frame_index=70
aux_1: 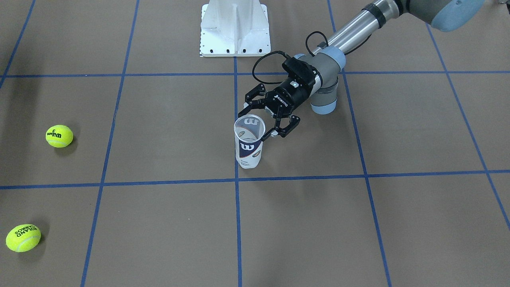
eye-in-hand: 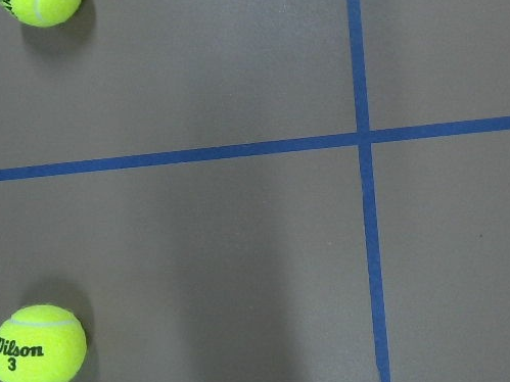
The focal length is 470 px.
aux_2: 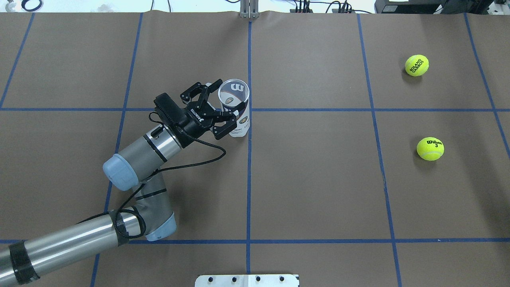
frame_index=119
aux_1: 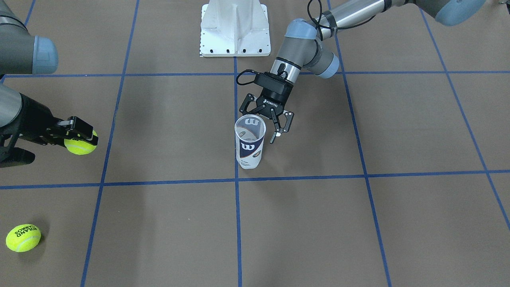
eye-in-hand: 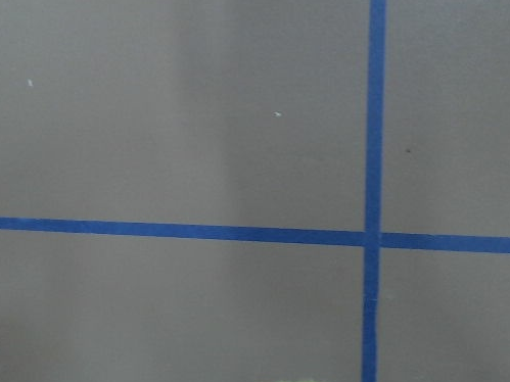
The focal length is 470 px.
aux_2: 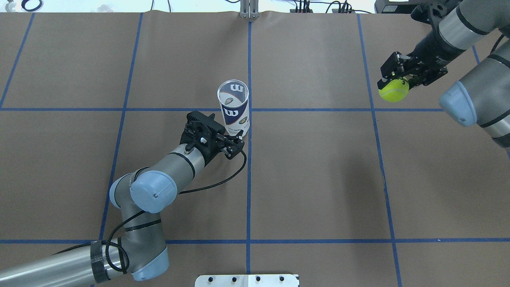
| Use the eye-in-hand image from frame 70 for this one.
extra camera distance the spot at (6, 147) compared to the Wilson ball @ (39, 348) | 74 millimeters |
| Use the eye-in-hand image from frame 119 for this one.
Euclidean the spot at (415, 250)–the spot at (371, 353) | 77 millimeters |
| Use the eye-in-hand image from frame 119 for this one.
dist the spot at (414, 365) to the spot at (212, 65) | 249 millimeters |
